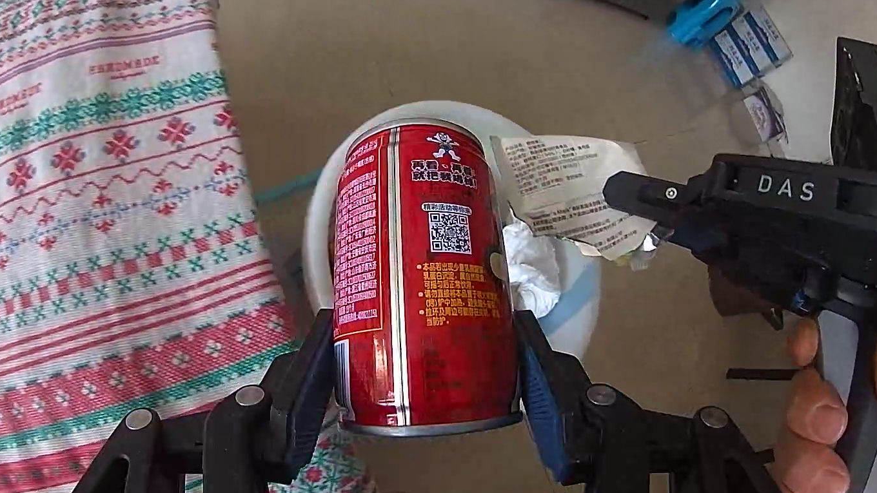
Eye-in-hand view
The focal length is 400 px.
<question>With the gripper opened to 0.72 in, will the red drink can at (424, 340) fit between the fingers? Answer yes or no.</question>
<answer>no</answer>
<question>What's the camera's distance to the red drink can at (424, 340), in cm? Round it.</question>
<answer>8 cm</answer>
